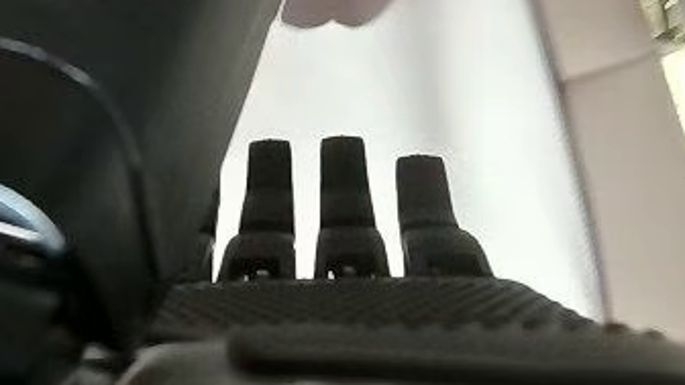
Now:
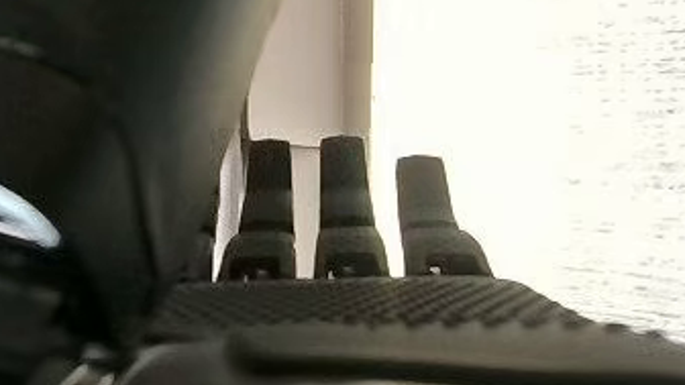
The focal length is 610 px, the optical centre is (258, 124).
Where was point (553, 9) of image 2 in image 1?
out of view
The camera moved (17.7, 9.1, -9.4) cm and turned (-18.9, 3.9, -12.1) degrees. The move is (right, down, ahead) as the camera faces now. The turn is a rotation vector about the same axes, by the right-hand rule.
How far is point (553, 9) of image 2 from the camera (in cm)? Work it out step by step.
In image 1: out of view, so can't triangulate
Depth ≈ 62.4 cm
